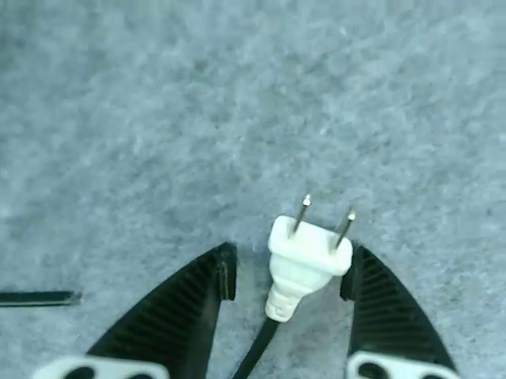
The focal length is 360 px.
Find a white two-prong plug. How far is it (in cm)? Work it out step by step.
Position in the image: (307, 254)
Endpoints: (271, 257), (350, 262)
Apparent size = sqrt((350 - 271)^2 + (262 - 257)^2) = 79 px
True size: about 2.4 cm
Distance = focal length * true size / apparent size = 360 * 2.4 / 79 = 10.9 cm
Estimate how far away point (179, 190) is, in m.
0.102
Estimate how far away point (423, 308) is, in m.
0.127
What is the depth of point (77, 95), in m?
0.089
